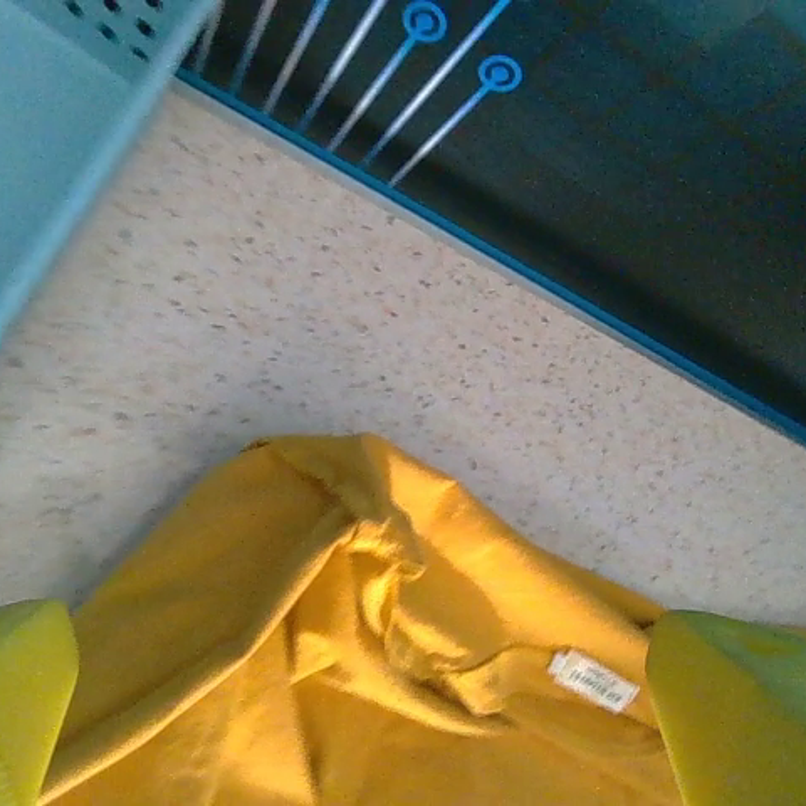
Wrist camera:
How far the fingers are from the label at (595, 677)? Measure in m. 0.268 m
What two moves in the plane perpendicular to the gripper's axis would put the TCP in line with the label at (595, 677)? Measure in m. 0.114 m right, 0.188 m down
